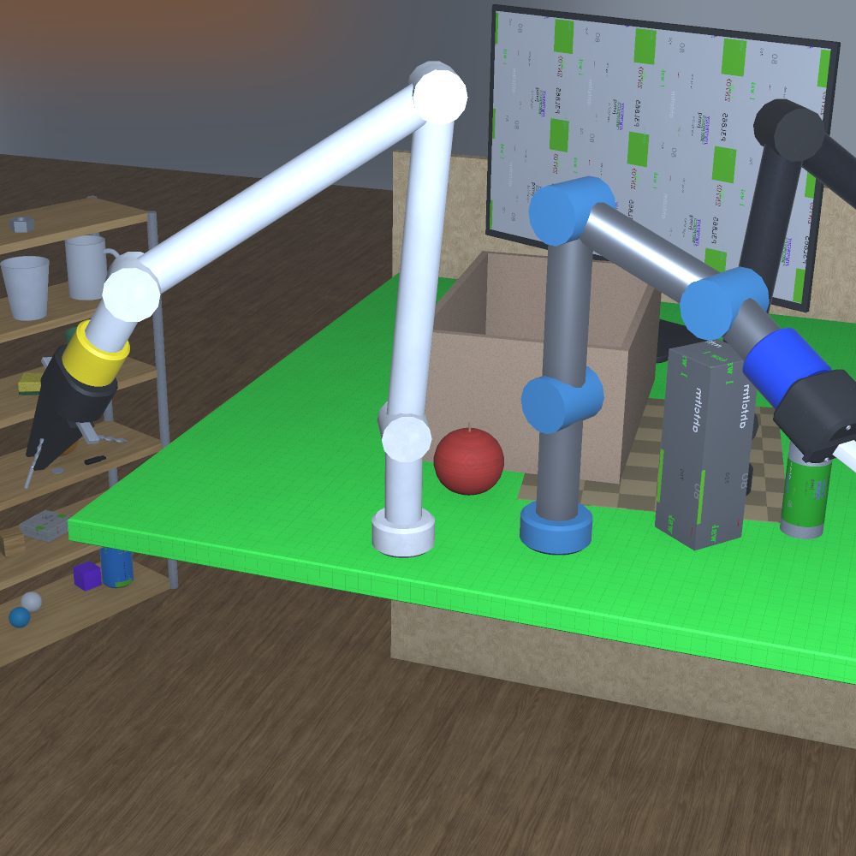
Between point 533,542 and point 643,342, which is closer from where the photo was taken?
point 533,542

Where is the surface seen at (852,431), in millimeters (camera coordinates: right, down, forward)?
(388, 4, 1323)

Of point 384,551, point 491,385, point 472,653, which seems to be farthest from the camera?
point 472,653

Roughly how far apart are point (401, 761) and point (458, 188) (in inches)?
39.89

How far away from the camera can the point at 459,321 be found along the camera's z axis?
193.9 cm

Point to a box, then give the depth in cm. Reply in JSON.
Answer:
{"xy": [704, 445], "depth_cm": 154.0}

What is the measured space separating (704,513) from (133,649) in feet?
5.404

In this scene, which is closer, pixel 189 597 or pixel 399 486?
pixel 399 486

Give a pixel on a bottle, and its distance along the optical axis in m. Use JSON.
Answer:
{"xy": [805, 496], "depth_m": 1.599}

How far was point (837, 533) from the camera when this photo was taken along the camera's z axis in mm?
1635

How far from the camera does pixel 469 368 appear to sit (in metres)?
1.744

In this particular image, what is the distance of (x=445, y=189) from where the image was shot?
56.58 inches

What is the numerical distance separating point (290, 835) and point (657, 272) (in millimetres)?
1336

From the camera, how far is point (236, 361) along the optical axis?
450.7 centimetres

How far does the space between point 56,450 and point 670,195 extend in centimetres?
106.4

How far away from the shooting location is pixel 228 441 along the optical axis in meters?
1.860

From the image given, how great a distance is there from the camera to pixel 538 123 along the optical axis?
2277mm

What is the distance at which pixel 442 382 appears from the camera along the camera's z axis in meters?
1.760

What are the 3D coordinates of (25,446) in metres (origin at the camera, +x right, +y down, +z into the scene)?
(-1.076, 0.049, 3.864)
